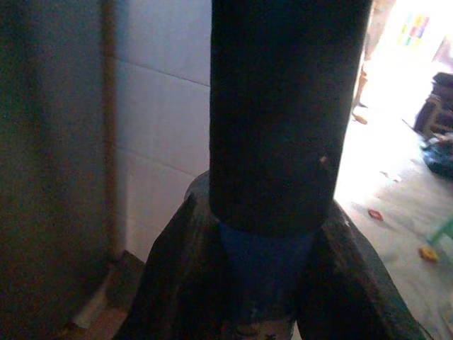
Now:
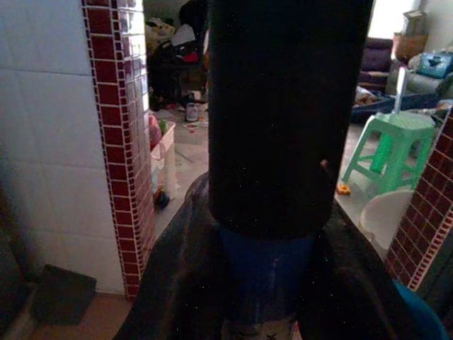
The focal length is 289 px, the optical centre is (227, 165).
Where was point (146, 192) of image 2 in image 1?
hidden
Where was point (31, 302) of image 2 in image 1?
[107, 283]
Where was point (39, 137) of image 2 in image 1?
[161, 137]
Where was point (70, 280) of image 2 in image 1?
[142, 272]
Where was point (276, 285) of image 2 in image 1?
on the gripper
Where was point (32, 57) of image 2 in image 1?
[182, 63]
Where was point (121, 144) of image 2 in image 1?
hidden
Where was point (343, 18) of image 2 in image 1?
on the gripper
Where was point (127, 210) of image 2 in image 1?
hidden
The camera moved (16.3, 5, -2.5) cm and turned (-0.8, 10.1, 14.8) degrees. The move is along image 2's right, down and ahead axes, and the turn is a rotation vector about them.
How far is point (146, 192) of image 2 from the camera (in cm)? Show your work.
Match in image 1: hidden, so can't triangulate
Depth ≈ 88.0 cm
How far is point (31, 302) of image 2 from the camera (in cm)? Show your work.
Match in image 1: (107, 283)
Lens distortion: small
Corrected for the turn = (107, 283) rotated by (0.8, -10.1, -14.8) degrees = (82, 324)
Shift in x = 82 - 31 = 51 px
Pixels from centre = 82 - 227 = -145 px
Depth = (focal length · move right - pixels from centre · move ahead) / shift = (289 · 16.3 - (-145) · (-2.5)) / 51 = (4710.7 - 362.5) / 51 = 4348.2 / 51 = 85.3 cm
